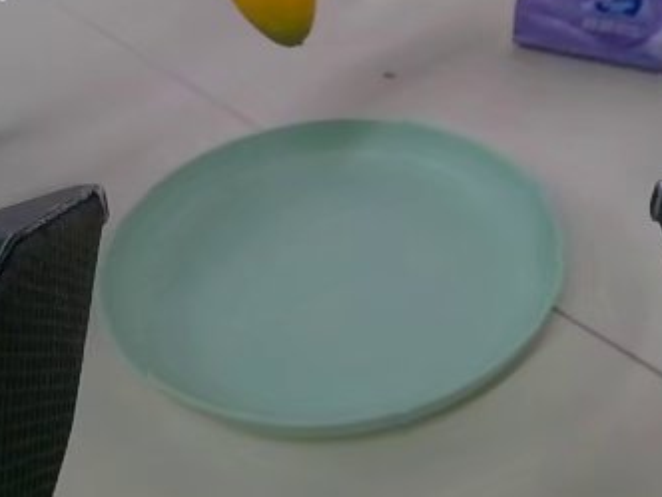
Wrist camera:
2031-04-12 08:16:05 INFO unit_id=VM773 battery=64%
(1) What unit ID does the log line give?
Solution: The unit ID in the log line is VM773.
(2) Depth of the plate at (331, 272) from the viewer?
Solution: Looks like 0.351m.
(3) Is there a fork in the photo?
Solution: No, there is no fork in view.
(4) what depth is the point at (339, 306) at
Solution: It's roughly 0.333m from the lens.
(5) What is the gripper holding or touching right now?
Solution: The gripper doesn't appear to be holding or touching anything.
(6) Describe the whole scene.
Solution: A round, pale green dish sits on a light surface crossed by thin dark lines. Part of a yellow object shows at the top, and the corner of a purple package is at the upper right. Dark gripper parts show at the left and right edges.
